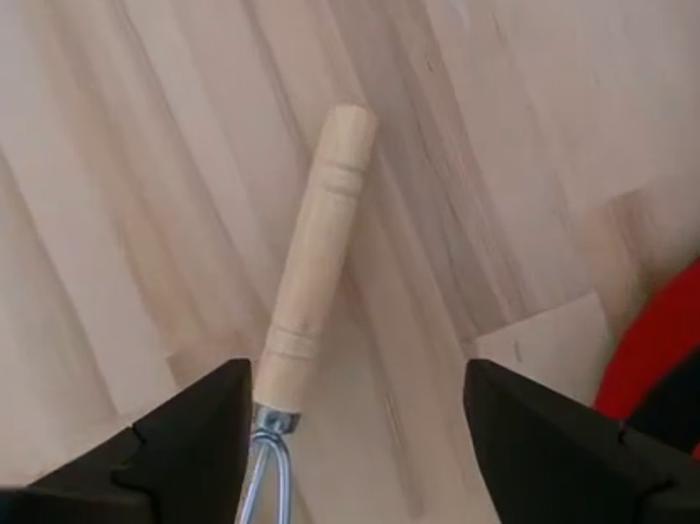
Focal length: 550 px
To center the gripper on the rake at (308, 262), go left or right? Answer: Left
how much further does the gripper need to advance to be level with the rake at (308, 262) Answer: 5.6 centimeters
